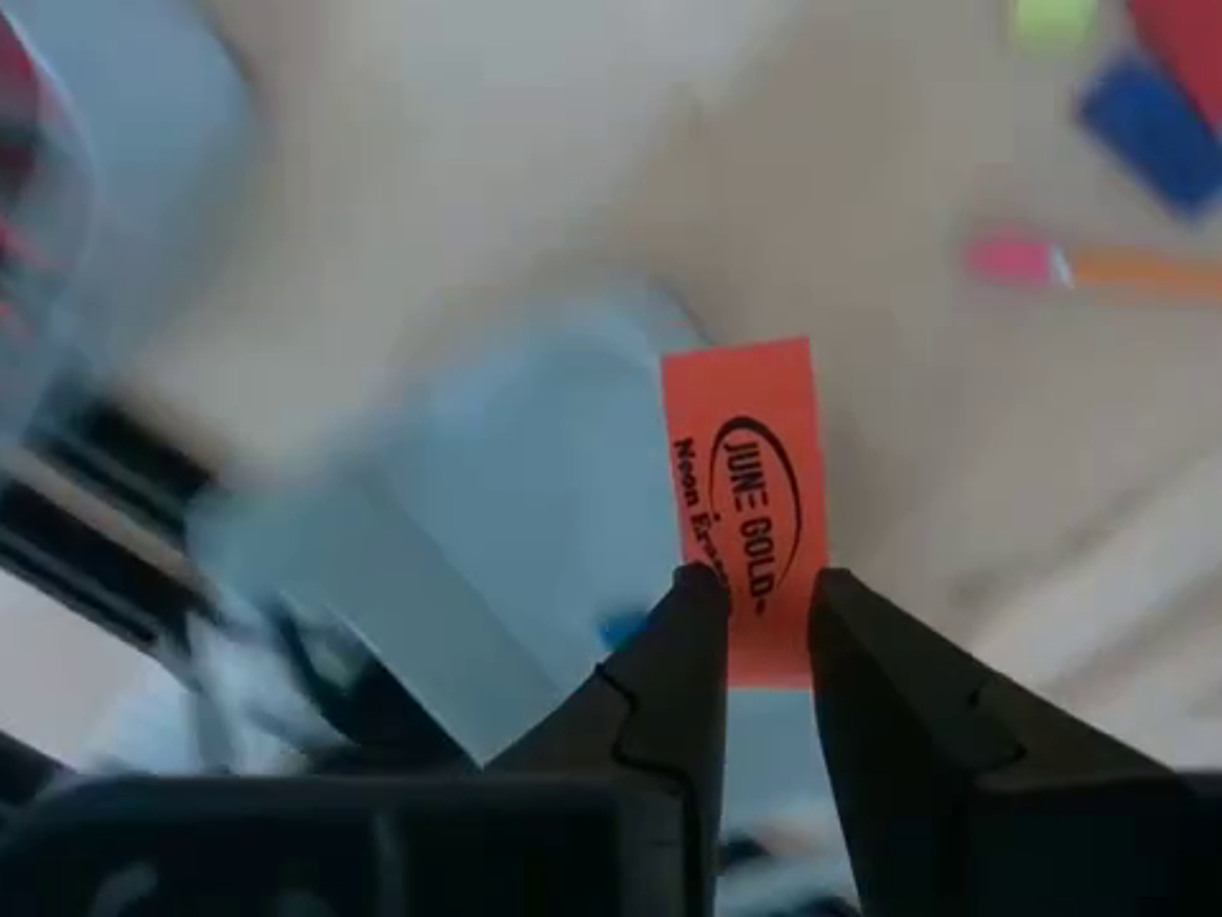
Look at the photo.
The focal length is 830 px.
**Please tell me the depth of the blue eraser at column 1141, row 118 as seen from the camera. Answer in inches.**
8.7in

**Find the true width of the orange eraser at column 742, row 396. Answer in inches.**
0.8in

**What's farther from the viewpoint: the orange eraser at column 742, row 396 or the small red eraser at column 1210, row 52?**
the small red eraser

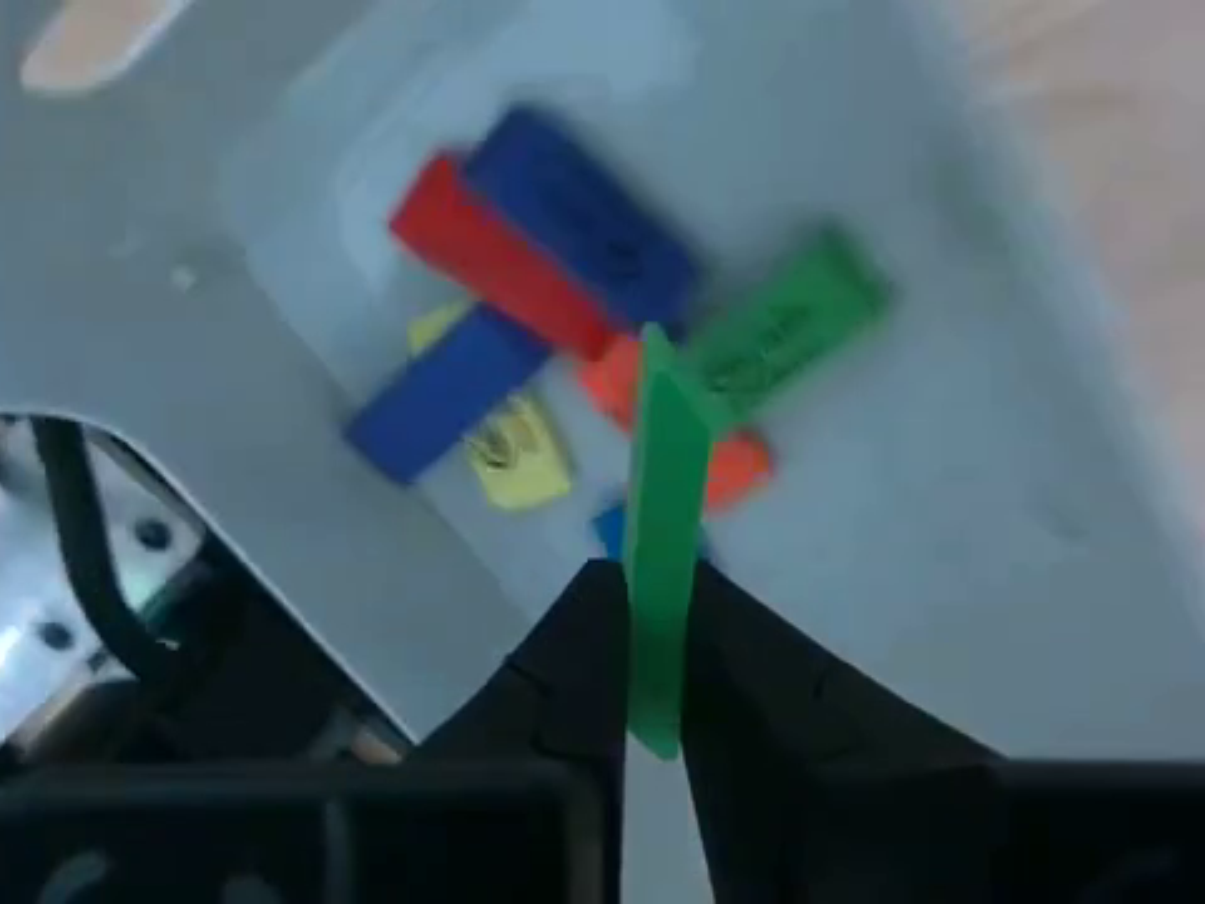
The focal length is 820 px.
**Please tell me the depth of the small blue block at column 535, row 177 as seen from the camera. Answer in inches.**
6.3in

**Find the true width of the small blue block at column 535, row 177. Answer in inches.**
0.8in

